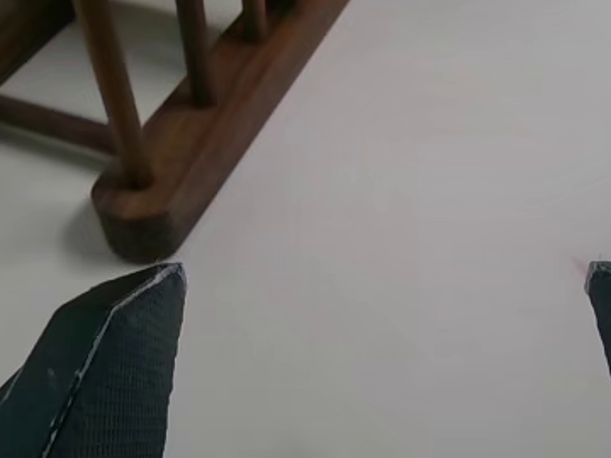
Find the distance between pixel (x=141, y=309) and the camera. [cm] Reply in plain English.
In camera coordinates, pixel (x=141, y=309) has a depth of 8.7 centimeters.
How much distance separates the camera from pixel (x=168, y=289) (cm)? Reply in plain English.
Pixel (x=168, y=289) lies at roughly 9.9 centimeters from the camera.
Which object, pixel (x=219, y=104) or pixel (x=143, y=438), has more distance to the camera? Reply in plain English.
Depth comparison of pixel (x=219, y=104) and pixel (x=143, y=438): the farther is pixel (x=219, y=104).
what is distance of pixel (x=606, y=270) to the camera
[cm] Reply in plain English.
Looking through the camera, pixel (x=606, y=270) is about 9.8 centimeters away.
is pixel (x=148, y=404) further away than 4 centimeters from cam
Yes.
